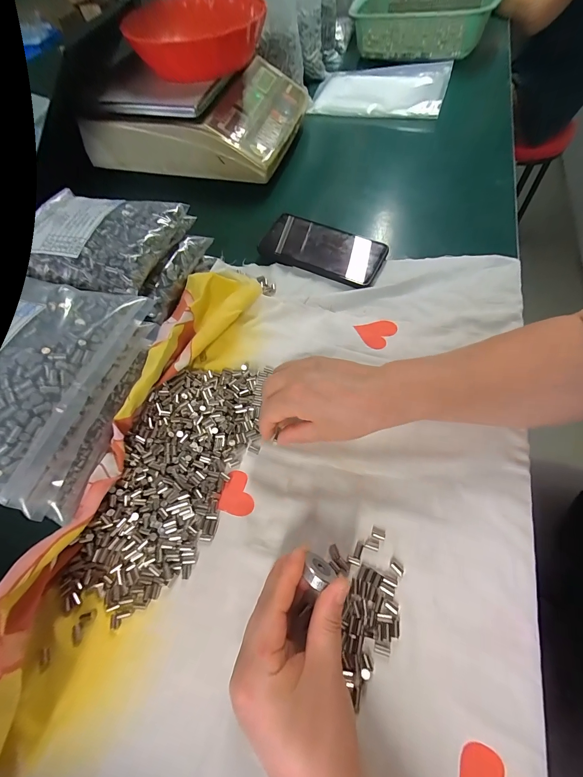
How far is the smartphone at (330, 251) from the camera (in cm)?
41.2
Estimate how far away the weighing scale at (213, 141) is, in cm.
53.7
